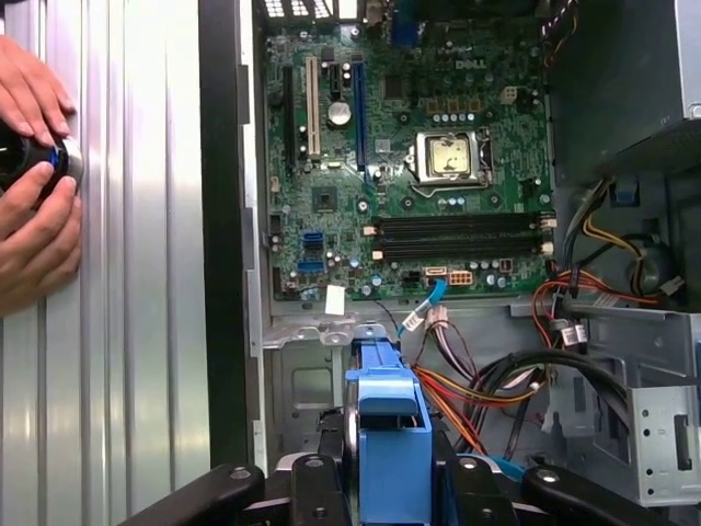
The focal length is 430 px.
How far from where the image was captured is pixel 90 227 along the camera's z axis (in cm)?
39.4

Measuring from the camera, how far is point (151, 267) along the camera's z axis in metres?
0.392

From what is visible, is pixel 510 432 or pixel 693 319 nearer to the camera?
pixel 693 319

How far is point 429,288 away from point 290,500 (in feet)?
0.942

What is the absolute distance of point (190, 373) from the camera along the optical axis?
0.387m

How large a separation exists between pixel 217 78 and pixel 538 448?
38.0 centimetres

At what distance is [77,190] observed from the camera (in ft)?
1.284

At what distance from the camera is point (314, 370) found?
0.385m

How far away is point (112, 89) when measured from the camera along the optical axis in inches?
15.72

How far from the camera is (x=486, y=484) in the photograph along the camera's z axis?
0.102m

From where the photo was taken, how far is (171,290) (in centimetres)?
39.1

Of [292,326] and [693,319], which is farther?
[292,326]

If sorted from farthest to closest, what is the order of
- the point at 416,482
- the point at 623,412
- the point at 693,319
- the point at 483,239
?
the point at 483,239 → the point at 623,412 → the point at 693,319 → the point at 416,482

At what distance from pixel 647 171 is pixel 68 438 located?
54.5cm

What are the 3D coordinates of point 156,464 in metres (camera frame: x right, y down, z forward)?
(-0.174, 0.175, 0.384)

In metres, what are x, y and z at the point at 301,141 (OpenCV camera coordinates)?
(-0.042, -0.109, 0.375)

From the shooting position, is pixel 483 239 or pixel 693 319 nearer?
pixel 693 319

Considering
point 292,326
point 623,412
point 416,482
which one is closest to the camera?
point 416,482

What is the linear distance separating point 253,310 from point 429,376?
16.6cm

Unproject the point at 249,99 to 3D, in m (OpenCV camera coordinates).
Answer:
(-0.053, -0.089, 0.227)

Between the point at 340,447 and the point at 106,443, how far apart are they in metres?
0.349

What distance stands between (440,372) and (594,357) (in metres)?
0.118

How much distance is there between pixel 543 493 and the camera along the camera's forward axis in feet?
0.334
